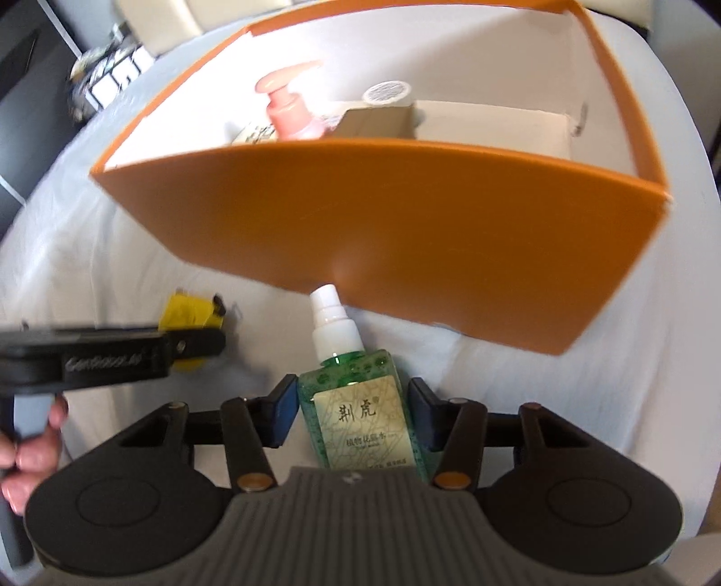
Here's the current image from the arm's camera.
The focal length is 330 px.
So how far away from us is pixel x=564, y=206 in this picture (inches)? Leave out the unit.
2.6

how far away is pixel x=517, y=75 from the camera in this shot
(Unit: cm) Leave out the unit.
20.1

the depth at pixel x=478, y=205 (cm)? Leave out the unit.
8.1

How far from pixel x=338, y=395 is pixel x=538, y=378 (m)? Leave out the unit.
0.102

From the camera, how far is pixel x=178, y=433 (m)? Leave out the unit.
0.070

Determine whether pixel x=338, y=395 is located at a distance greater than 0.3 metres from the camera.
No.

